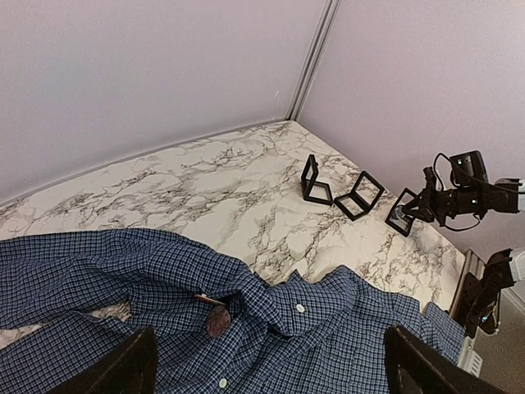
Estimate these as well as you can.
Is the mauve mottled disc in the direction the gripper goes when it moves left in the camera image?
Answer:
yes
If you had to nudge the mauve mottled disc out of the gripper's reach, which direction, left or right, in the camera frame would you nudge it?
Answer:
left
